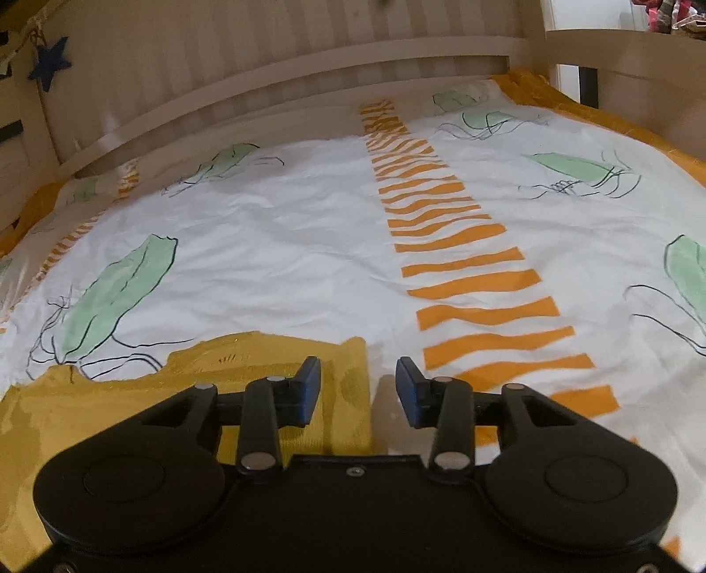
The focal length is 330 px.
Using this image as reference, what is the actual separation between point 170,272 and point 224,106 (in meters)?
0.80

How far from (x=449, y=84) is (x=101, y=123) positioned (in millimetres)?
1213

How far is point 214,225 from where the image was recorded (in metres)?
0.40

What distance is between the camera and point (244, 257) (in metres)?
0.31

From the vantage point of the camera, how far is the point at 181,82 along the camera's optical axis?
0.80m

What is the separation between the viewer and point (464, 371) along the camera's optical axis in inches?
6.19

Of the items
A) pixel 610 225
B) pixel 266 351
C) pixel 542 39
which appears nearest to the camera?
pixel 266 351

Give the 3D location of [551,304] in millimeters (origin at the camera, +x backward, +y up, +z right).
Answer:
(-183, -9, 122)

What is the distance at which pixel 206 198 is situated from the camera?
1.721 ft

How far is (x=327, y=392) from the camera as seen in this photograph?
0.16 metres

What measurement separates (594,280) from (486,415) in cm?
16.3

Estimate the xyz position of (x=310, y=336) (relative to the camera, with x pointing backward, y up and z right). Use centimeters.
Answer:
(-20.7, -3.0, -3.0)

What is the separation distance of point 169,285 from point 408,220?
25.2 centimetres

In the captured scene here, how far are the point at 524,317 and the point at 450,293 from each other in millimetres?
52

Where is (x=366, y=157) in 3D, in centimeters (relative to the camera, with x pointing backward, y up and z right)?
(-48.9, 20.8, 1.5)

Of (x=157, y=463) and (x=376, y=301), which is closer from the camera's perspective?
(x=157, y=463)

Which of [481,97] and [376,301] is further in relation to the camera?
[481,97]

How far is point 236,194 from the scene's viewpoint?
489 millimetres

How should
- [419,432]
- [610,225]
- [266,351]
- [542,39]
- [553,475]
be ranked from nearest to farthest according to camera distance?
[553,475] < [419,432] < [266,351] < [610,225] < [542,39]

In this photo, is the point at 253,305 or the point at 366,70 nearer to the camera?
the point at 253,305

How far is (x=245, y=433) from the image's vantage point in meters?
0.07

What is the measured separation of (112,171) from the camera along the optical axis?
2.839ft

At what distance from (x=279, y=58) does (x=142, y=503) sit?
1.07 m
